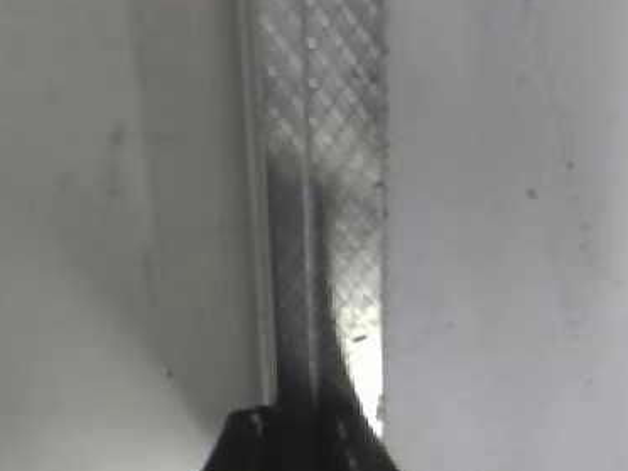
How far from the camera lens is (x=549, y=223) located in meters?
0.111

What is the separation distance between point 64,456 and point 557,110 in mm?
79

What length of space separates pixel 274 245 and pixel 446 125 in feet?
0.088

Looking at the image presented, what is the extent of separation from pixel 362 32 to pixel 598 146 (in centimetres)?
3.4

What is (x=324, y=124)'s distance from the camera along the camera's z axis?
0.107 m

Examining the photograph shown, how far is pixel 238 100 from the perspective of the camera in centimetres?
10.6

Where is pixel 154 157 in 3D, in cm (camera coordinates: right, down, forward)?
(-2.1, -1.0, 10.6)

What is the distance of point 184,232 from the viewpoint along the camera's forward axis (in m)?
0.110

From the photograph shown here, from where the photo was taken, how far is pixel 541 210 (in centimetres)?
11.0

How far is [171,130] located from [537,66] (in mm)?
46

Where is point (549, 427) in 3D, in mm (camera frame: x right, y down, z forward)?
(34, 28, 123)

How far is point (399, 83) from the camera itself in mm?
101

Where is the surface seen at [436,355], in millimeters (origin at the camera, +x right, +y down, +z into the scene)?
(17, 16, 114)

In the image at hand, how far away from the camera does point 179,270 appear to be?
0.112 meters

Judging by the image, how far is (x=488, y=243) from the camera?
109 millimetres

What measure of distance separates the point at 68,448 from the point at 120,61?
5.3 centimetres

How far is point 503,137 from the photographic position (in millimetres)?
105
